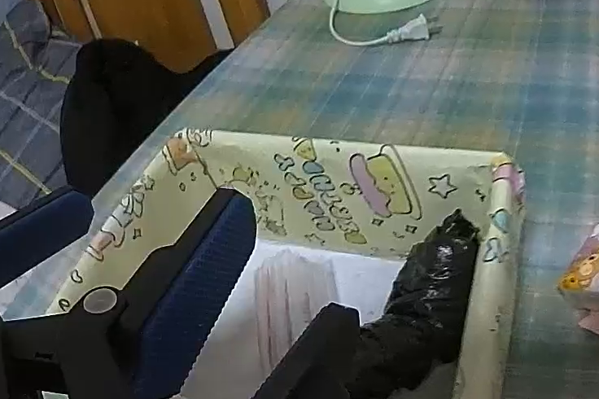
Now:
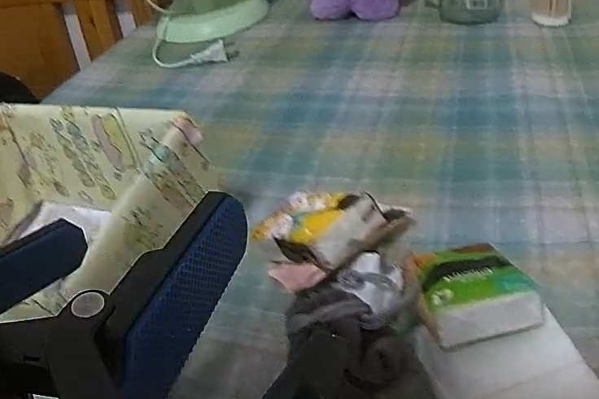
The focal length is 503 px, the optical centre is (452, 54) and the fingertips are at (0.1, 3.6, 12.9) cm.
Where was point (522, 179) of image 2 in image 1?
out of view
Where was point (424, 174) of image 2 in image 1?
out of view
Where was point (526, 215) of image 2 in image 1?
out of view
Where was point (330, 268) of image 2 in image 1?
out of view
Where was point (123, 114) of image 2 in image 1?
[402, 153]
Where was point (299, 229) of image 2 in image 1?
out of view
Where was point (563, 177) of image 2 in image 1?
out of view
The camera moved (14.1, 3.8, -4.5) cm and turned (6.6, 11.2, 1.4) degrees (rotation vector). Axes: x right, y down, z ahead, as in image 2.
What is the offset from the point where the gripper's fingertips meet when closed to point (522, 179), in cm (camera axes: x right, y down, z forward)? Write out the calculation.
In image 1: out of view, so can't triangulate
Depth ≈ 36.3 cm
Right of the camera ≈ 5.2 cm
Down from the camera ≈ 9.3 cm
From the fingertips = (right, down, depth) − fingertips = (5.2, 9.3, 36.3) − (0.1, 3.6, 12.9) = (5.1, 5.7, 23.4) cm
Between the fingers? no
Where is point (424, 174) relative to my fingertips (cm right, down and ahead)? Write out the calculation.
In image 1: out of view, so can't triangulate
Depth ≈ 37.2 cm
Right of the camera ≈ -2.1 cm
Down from the camera ≈ 9.1 cm
From the fingertips = (right, down, depth) − fingertips = (-2.1, 9.1, 37.2) − (0.1, 3.6, 12.9) = (-2.2, 5.5, 24.3) cm
Between the fingers? no
